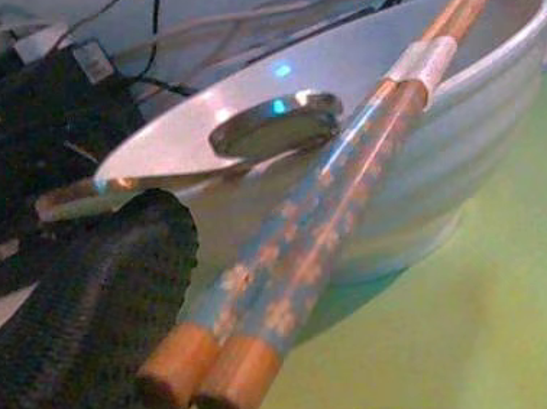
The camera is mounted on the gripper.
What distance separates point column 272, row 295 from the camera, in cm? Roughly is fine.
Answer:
8
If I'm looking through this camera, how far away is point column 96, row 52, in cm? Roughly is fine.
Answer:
56
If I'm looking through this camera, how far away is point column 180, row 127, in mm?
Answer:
251
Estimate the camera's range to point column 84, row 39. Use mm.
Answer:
604
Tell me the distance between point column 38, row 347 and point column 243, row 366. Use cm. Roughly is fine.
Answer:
2
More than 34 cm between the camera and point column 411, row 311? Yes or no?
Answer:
No.
